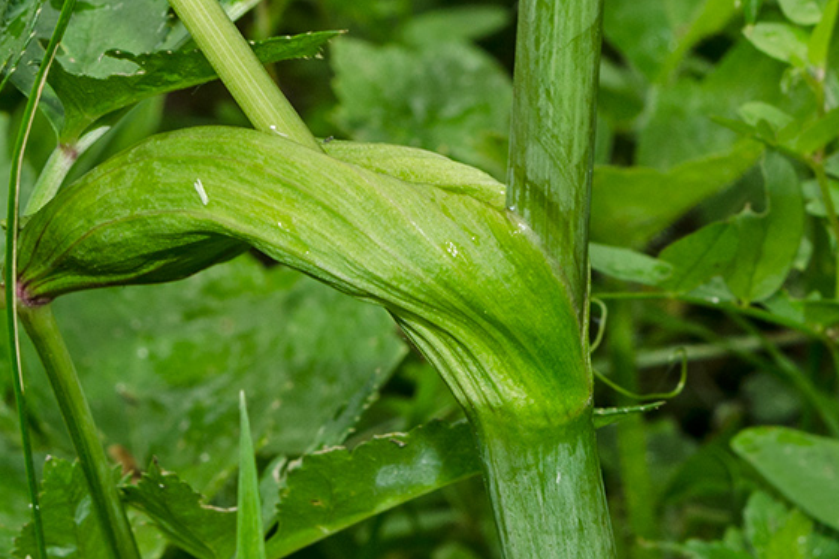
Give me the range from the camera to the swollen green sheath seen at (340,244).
11.6 in

